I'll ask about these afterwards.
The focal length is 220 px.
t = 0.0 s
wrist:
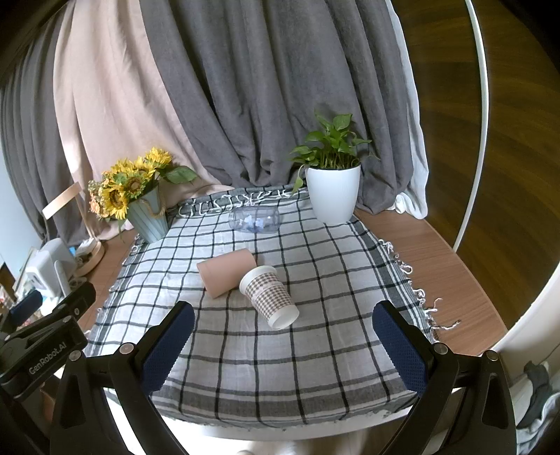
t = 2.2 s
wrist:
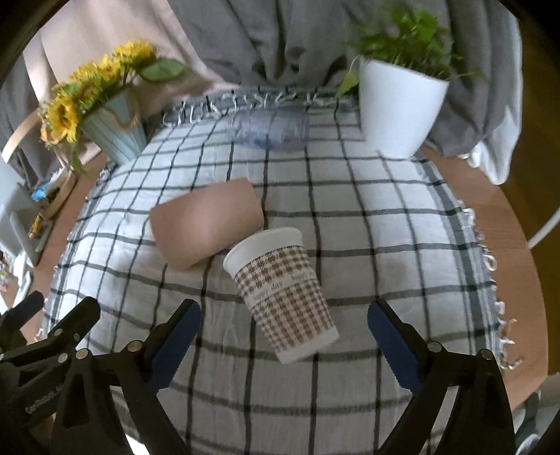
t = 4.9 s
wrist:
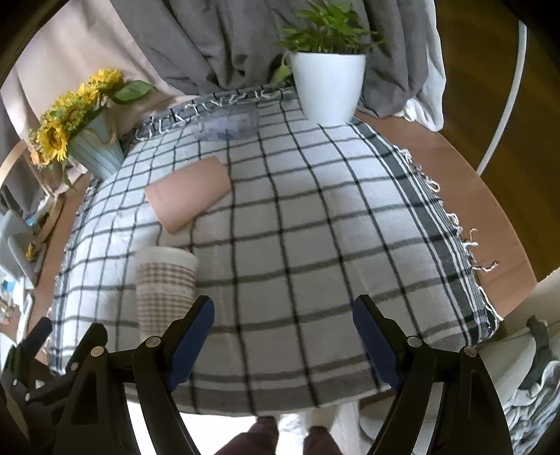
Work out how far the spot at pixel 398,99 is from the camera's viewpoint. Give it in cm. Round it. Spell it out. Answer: thirty-four centimetres
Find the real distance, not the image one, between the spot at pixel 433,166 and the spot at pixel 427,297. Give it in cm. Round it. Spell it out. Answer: twenty-five centimetres
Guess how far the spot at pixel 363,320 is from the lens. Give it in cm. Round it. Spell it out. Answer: nine centimetres
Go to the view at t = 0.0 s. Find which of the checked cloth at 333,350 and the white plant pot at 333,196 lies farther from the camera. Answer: the white plant pot
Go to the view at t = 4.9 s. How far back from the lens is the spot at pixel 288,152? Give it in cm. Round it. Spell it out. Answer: thirty-four centimetres
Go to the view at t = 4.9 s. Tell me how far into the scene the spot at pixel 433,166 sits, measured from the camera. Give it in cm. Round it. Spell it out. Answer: thirty centimetres
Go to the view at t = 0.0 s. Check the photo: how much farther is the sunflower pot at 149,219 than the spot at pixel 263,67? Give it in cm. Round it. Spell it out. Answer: fourteen centimetres
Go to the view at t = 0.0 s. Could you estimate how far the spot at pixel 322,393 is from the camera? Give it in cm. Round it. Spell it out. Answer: twenty-four centimetres
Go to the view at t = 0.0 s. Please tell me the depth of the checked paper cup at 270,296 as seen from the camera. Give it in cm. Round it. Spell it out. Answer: thirty-two centimetres
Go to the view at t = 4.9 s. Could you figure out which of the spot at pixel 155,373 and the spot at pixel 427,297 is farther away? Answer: the spot at pixel 427,297
